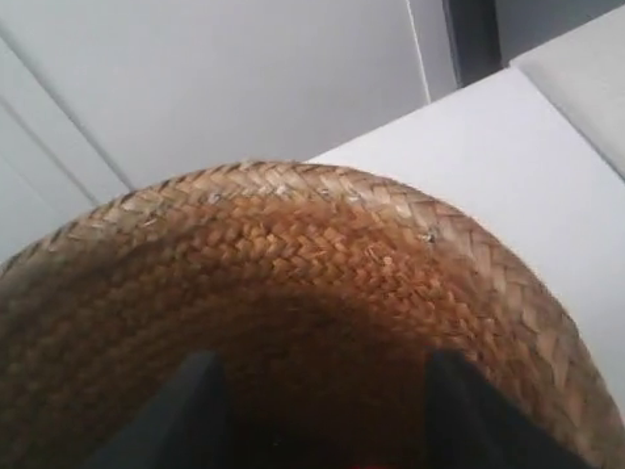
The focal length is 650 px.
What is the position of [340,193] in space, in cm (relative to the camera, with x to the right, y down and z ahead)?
(1.0, -1.3, 22.3)

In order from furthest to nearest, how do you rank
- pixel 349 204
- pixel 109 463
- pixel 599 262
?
pixel 599 262 → pixel 349 204 → pixel 109 463

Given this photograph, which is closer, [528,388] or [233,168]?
[528,388]

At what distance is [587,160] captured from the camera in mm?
503

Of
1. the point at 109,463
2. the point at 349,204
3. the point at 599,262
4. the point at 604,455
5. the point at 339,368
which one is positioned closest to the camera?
the point at 109,463

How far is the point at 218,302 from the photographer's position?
291mm

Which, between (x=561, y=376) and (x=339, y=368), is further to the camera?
(x=339, y=368)

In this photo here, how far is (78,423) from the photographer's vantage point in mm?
294

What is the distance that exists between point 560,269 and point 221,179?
300 mm

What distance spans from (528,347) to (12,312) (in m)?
0.195

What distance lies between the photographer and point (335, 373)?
0.310 m

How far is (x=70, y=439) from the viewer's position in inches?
11.58

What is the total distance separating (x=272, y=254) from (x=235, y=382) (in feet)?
0.305

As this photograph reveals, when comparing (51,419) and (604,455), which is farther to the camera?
(51,419)

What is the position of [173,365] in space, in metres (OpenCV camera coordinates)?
(-0.066, 0.064, 0.310)

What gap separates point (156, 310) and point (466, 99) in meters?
0.393

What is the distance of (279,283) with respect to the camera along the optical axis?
0.920 feet

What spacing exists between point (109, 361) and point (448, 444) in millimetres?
218

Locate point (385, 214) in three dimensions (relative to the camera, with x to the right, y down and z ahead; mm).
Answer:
(25, -6, 216)

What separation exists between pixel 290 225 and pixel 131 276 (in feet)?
0.243

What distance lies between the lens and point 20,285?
254 millimetres

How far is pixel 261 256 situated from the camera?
269 millimetres

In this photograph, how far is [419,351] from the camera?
263 mm
